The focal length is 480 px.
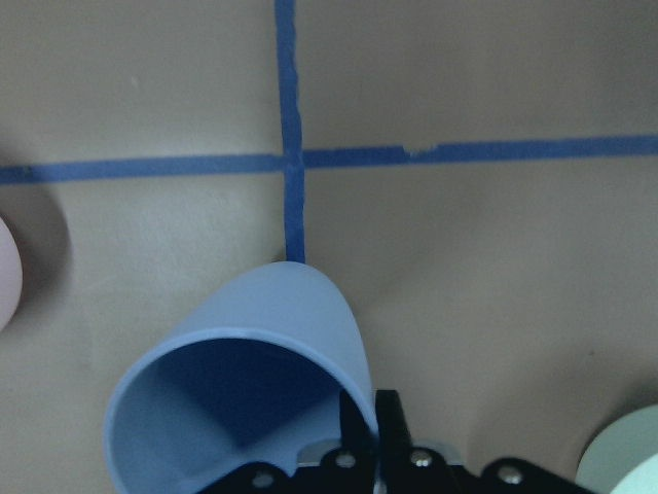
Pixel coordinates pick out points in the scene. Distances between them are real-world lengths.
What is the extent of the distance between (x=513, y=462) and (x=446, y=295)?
0.141m

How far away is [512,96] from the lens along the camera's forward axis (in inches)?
8.84

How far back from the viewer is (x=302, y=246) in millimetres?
249

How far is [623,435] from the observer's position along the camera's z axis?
265 millimetres

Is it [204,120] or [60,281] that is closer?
[204,120]

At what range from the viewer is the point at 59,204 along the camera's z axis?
24.8cm

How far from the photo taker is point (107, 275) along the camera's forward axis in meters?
0.258

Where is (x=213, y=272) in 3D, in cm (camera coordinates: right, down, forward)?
(-6.6, 1.4, 25.5)

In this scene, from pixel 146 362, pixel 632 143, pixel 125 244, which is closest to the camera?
pixel 146 362

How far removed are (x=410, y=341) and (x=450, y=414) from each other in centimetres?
5.2

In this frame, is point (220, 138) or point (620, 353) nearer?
point (220, 138)

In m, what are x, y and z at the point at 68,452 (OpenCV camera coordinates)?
(-0.164, 0.126, 0.292)

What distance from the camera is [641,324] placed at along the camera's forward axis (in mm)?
254

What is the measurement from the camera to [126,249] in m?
0.253

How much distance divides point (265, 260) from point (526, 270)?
0.135m

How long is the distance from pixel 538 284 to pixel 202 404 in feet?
0.571

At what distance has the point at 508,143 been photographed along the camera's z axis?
23.0cm

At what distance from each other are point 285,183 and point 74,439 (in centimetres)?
20.5

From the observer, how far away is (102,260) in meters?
0.256

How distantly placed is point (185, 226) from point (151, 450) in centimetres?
11.8

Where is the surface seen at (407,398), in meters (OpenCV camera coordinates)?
(0.040, 0.086, 0.272)

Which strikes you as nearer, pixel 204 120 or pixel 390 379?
pixel 204 120

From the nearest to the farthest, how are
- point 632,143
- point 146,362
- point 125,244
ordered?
point 146,362 → point 632,143 → point 125,244
